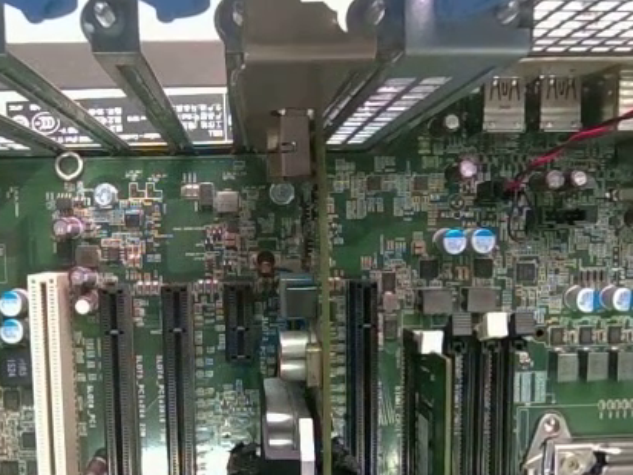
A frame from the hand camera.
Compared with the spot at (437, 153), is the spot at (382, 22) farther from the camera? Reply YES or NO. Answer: NO.
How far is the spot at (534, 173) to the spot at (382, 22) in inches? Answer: 5.2
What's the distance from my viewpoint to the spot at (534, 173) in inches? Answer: 8.3
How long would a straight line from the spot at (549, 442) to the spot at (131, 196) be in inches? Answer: 6.5
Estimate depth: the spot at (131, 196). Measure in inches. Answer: 7.7
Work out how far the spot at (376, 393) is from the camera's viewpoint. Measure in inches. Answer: 8.0
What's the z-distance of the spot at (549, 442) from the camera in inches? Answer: 8.3
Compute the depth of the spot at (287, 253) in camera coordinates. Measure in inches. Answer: 8.0
